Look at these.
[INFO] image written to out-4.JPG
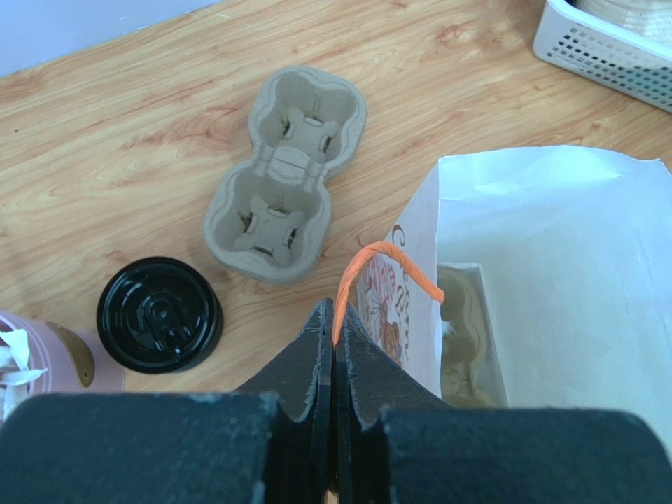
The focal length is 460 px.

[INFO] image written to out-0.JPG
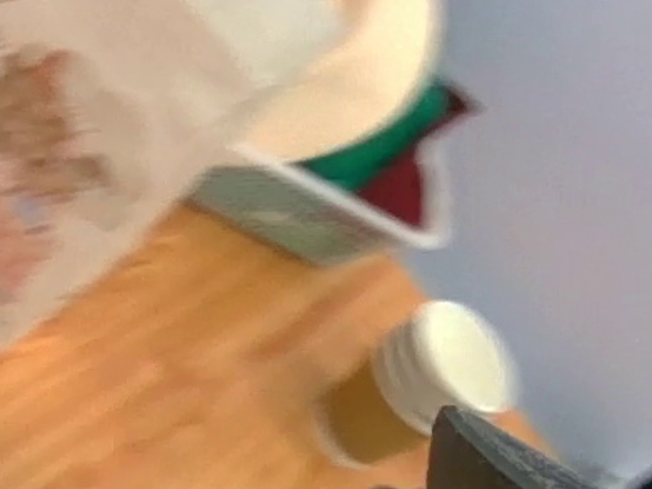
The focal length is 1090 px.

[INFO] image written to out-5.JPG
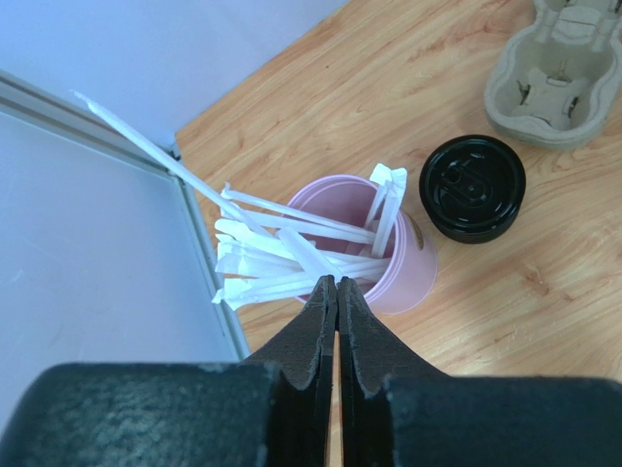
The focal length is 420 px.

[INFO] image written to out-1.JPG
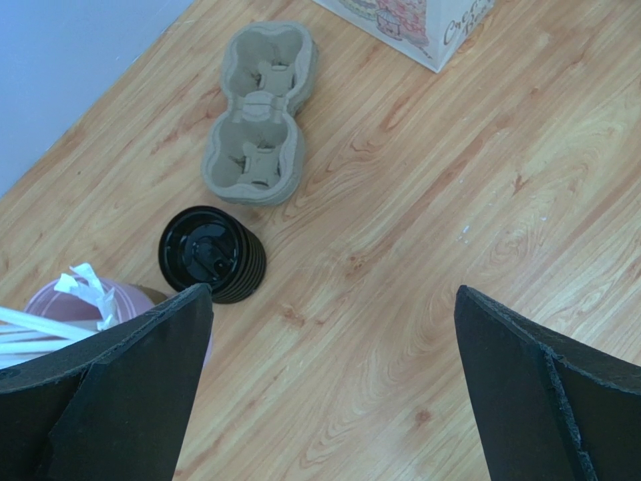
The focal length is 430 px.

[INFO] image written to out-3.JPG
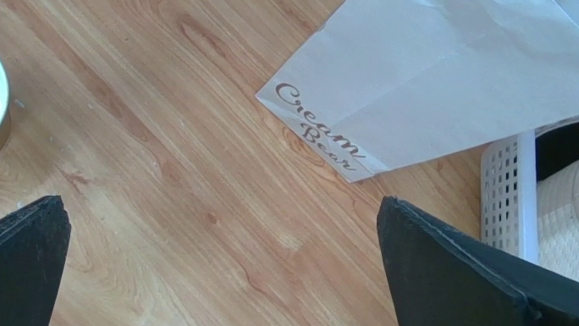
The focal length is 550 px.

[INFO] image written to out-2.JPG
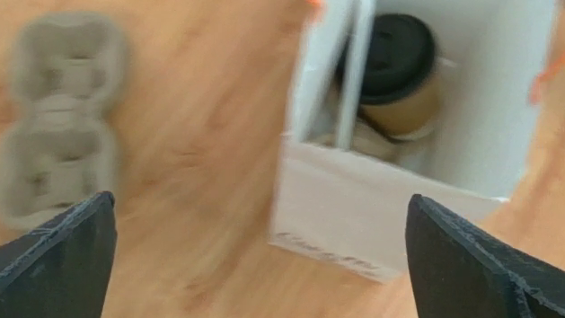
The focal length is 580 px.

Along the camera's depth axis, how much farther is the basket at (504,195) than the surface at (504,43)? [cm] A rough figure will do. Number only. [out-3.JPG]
21
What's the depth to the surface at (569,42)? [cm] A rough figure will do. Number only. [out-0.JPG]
99
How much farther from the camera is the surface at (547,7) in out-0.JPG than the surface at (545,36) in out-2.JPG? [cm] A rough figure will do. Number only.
66
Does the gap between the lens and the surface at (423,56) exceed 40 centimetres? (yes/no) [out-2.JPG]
yes
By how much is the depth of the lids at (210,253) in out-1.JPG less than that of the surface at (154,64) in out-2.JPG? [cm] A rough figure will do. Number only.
17
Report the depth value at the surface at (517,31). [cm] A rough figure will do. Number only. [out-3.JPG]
24
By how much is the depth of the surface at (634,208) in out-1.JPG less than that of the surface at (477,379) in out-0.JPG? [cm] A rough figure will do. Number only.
34
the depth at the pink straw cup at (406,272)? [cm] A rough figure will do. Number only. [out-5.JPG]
34
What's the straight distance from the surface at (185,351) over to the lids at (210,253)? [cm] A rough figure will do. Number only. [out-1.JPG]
32
